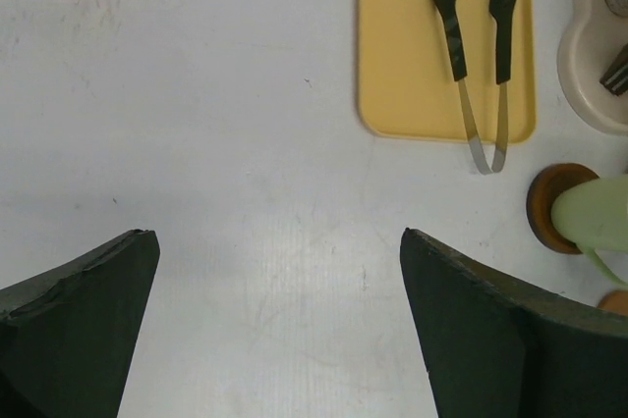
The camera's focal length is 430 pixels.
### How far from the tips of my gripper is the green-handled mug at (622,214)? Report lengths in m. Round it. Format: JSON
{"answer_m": 0.41}

